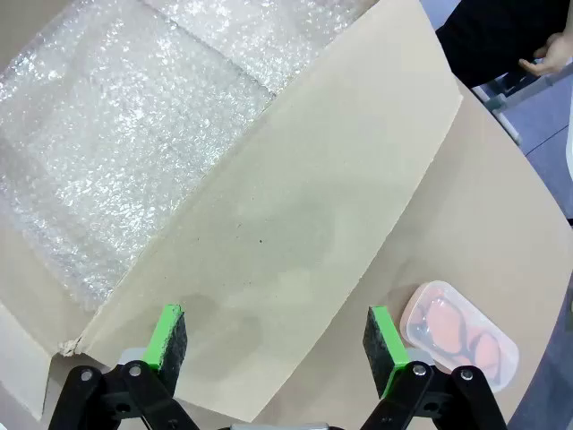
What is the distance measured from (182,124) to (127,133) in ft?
0.15

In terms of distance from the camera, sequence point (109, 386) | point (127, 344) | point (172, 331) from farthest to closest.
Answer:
point (127, 344) > point (172, 331) > point (109, 386)

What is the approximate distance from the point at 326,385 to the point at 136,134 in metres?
0.26

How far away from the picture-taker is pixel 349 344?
0.25 meters

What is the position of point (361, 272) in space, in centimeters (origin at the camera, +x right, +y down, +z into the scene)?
(5.2, 3.6, 22.0)

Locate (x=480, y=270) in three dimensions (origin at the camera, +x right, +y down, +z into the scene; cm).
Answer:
(19.6, 5.0, 28.5)

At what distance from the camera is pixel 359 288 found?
25.8 cm

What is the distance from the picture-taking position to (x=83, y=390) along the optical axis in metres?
0.07

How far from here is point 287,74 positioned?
0.849 feet

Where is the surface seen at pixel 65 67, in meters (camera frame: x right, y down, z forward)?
(-0.200, -0.138, 0.220)

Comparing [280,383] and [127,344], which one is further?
[280,383]

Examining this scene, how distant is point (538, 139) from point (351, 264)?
1902mm

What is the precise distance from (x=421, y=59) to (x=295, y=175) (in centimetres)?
14.0

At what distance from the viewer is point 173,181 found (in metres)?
0.23

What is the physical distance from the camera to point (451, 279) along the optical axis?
27.7 cm

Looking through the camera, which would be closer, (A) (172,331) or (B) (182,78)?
(A) (172,331)

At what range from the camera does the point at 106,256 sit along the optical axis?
213 millimetres

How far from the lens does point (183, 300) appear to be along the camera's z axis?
147 mm

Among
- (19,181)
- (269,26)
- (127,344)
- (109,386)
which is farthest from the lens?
(269,26)

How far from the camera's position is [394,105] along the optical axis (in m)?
0.20

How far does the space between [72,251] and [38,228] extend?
0.04 m

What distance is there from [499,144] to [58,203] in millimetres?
435

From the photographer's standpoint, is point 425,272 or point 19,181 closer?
point 19,181
